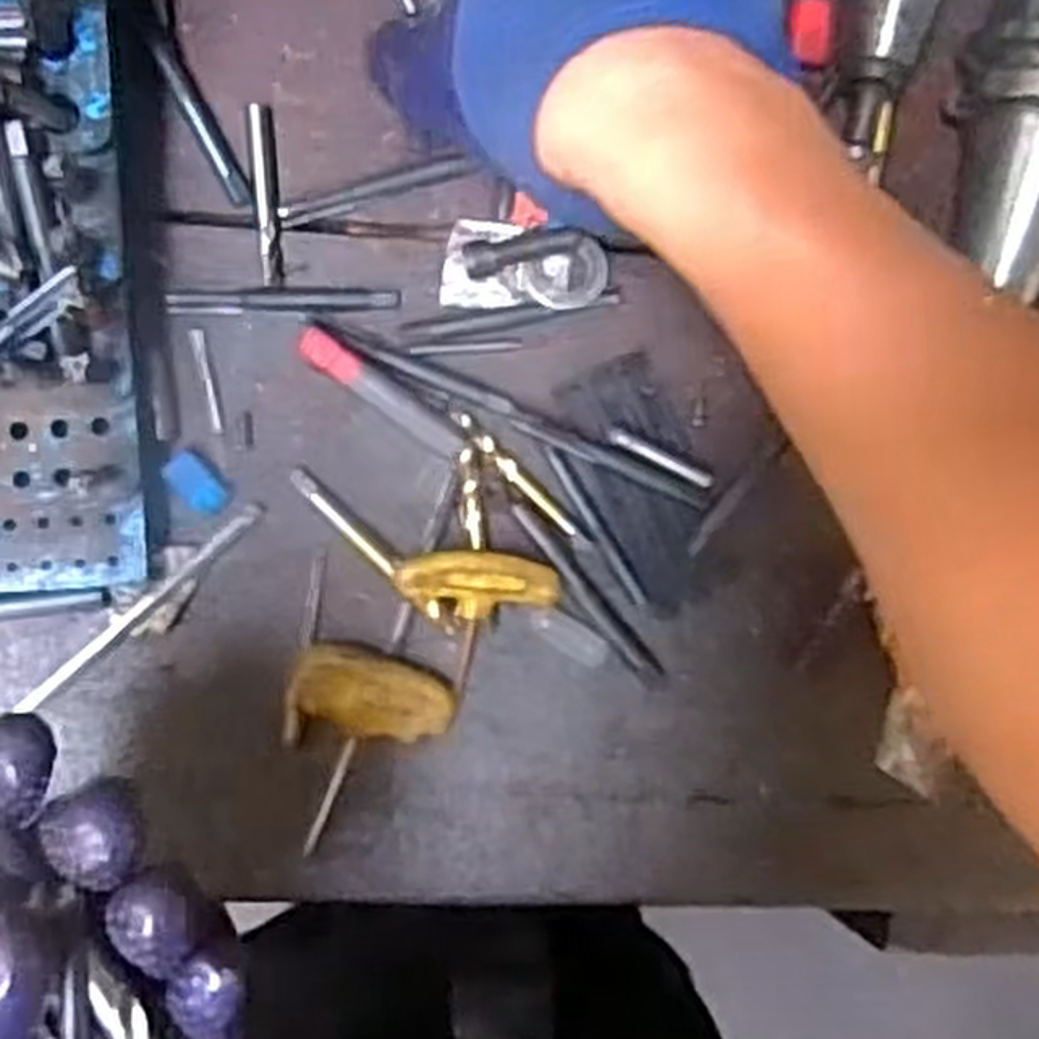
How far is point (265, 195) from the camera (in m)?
0.42
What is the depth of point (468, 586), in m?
0.43
